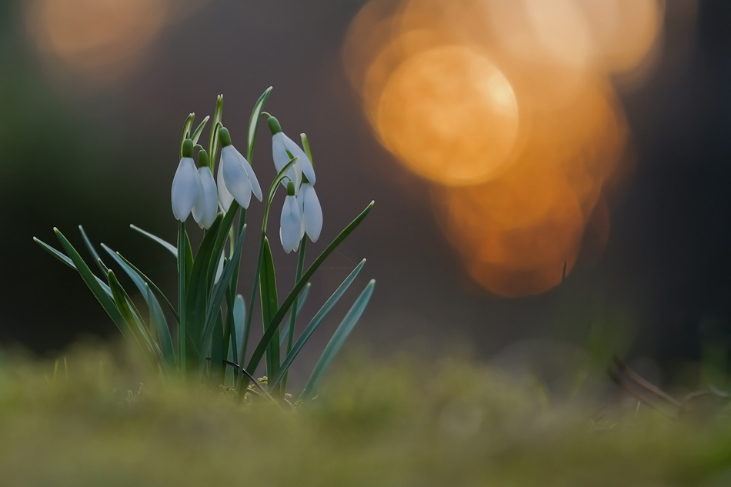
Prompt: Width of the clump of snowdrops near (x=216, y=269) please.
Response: 13.0 centimetres

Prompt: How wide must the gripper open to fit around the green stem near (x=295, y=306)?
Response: It measures about 0.2 centimetres.

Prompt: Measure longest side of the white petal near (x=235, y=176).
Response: About 2.4 centimetres.

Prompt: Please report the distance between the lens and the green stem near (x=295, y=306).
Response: Maybe 38.5 centimetres.

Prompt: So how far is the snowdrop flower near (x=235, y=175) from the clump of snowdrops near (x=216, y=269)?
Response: Around 4.3 centimetres.

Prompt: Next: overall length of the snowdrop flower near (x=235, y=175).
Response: Probably 3.1 centimetres.

